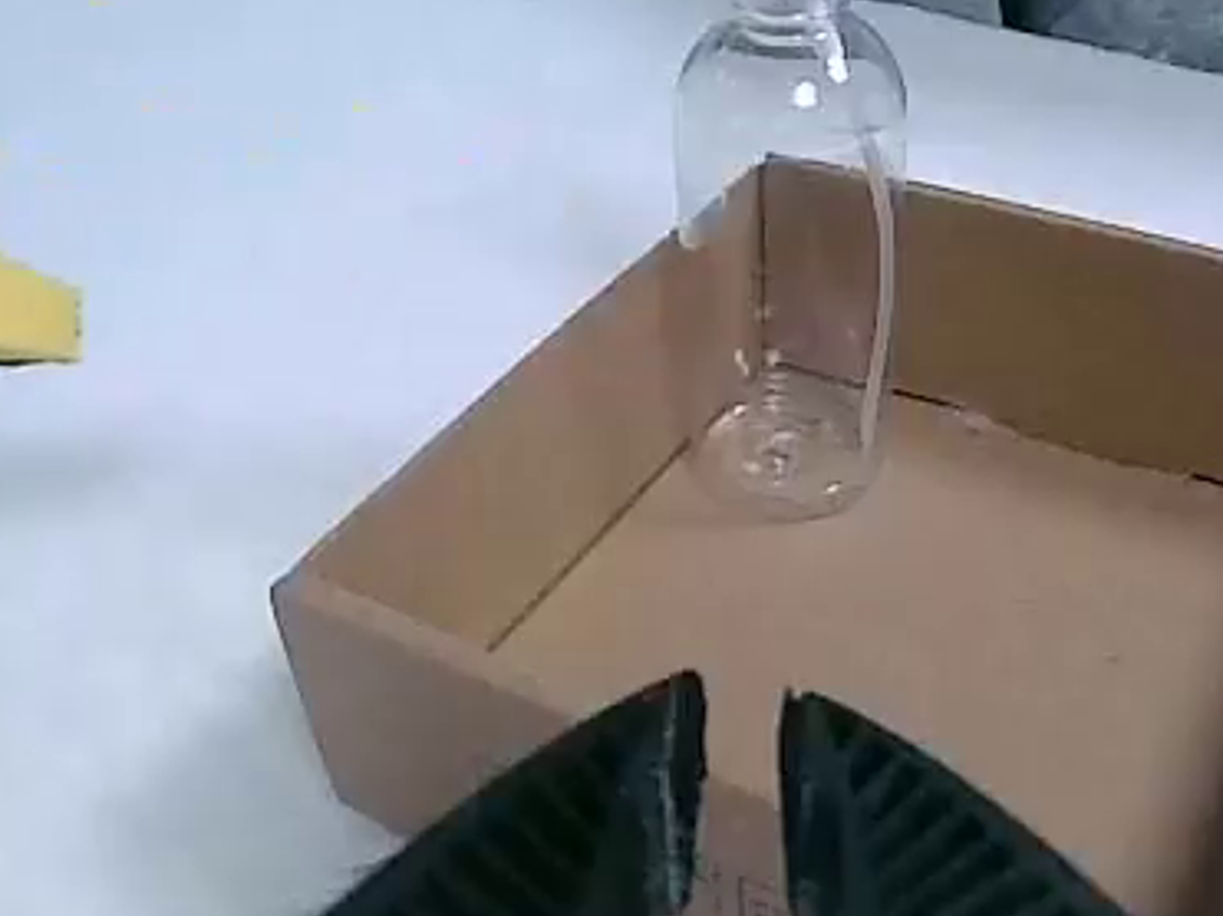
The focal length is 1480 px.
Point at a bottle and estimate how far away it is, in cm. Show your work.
Position in the image: (792, 80)
Opposite edges: (676, 134), (906, 117)
Span in the image = √((906 − 676)² + (134 − 117)²) = 231 px
Actual span ≈ 4.2 cm
Distance = focal length × actual span / span in the image = 1480 × 4.2 / 231 = 26.9 cm
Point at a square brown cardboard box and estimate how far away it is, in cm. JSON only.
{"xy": [1152, 574], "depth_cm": 29.8}
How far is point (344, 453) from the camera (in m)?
0.33
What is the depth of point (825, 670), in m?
0.28
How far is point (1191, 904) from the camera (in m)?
0.24
